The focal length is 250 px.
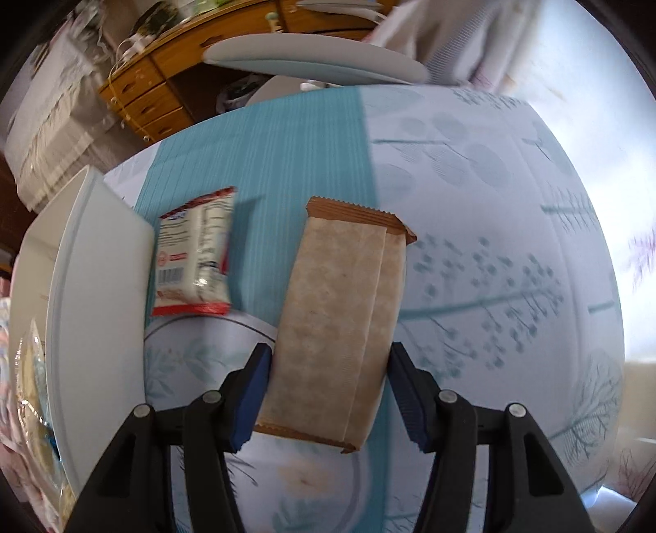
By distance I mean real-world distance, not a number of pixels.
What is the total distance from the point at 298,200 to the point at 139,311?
5.38 inches

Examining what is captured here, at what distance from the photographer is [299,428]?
0.314 feet

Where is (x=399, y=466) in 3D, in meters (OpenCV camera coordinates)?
(0.039, 0.102, 0.107)

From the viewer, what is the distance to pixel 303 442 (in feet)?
0.389

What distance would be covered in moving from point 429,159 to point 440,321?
113 mm

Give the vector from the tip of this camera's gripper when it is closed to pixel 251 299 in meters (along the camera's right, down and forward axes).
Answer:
(-0.047, -0.026, 0.015)

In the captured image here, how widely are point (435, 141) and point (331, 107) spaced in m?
0.094

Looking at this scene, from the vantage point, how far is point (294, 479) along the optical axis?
0.369ft

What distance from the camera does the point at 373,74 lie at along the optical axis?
0.568 ft

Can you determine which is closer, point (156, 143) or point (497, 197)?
point (497, 197)

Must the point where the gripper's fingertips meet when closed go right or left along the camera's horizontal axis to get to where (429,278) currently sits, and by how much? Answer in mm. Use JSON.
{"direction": "right", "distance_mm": 55}

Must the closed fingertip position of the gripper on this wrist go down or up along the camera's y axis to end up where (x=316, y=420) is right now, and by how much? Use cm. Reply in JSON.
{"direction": "down", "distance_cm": 2.4}

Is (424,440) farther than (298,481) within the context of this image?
No

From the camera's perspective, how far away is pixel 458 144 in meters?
0.155

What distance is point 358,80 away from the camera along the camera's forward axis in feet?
0.603

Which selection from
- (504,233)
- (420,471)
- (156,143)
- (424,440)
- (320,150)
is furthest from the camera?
(156,143)

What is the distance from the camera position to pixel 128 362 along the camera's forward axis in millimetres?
119

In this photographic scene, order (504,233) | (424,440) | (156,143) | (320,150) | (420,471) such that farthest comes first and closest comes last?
(156,143)
(320,150)
(504,233)
(420,471)
(424,440)

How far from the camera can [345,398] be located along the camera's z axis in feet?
0.327

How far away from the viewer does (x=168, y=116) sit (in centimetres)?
72.6

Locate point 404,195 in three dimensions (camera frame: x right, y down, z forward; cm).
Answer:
(4.8, -5.5, 14.8)

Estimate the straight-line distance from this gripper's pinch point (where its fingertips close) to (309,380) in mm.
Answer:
29

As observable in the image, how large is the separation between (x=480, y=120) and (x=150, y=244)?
0.982 feet

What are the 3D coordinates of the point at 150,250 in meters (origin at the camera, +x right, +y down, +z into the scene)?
(-0.140, -0.025, 0.159)

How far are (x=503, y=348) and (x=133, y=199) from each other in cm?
34.4

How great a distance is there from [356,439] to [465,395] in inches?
2.58

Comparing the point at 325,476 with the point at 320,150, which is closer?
the point at 325,476
